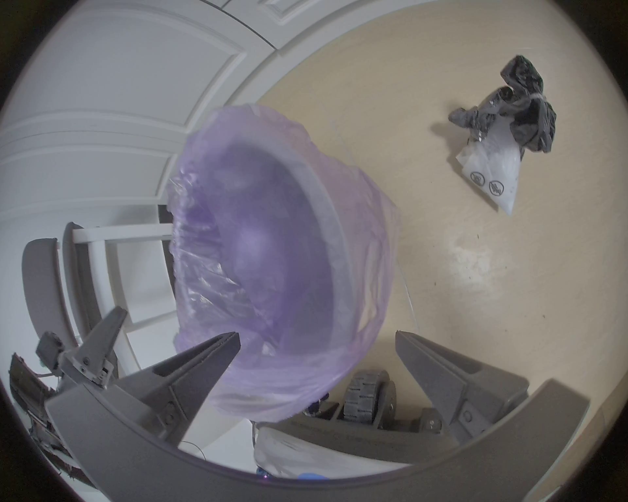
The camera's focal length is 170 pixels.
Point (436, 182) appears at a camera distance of 23 centimeters.
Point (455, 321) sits 23 centimeters from the camera.
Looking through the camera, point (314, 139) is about 33 centimeters away.
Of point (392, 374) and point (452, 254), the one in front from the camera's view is point (452, 254).
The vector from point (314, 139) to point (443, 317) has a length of 43 centimeters.
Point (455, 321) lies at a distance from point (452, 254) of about 12 centimeters.
